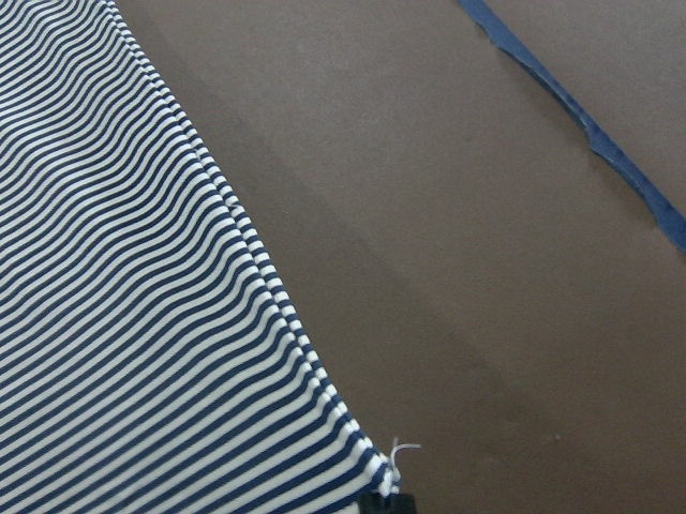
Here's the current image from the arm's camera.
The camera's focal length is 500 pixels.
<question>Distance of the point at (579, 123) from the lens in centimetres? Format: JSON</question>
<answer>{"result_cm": 21.5}</answer>
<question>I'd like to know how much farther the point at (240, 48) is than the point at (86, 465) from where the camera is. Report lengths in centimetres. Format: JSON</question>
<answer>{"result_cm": 7.0}</answer>
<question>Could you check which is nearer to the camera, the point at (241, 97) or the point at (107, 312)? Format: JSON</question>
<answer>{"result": "point at (107, 312)"}</answer>
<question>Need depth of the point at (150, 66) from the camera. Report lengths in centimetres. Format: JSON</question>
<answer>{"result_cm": 25.6}</answer>
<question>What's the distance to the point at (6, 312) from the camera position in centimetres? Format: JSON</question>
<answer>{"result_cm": 22.4}</answer>
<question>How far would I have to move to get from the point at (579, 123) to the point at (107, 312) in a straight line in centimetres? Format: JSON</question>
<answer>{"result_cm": 21.7}</answer>
